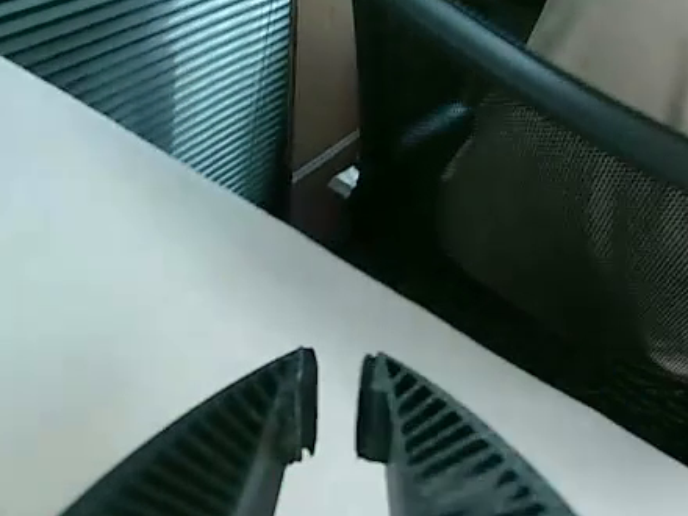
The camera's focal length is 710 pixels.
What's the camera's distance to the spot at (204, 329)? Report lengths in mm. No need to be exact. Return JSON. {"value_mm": 439}
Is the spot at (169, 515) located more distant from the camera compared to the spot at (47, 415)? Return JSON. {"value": false}
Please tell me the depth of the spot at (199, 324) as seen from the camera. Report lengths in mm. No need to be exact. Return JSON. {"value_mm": 440}
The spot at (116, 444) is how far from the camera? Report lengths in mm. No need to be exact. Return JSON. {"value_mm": 379}
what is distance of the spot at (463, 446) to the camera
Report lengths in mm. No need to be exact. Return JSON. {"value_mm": 106}
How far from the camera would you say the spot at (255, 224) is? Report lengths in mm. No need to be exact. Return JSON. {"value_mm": 495}
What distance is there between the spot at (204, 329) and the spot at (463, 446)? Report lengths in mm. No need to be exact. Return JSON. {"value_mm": 349}
